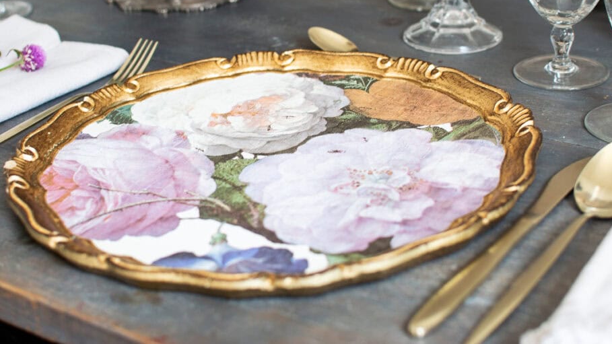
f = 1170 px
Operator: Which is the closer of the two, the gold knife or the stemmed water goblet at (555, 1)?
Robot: gold knife
